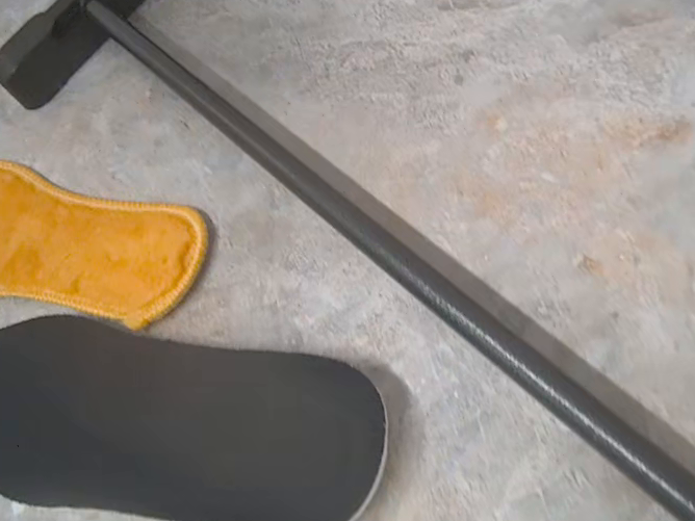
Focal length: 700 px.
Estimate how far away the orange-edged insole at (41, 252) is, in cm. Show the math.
True span ~ 6.3 cm
Edge pixels: (34, 298), (52, 185)
Apparent span = sqrt((52 - 34)**2 + (298 - 185)**2) = 114 px
Distance = focal length * true span / apparent span = 700 * 6.3 / 114 = 38.7 cm
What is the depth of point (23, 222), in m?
0.38
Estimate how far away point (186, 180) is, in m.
0.36
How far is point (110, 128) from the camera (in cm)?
39.8
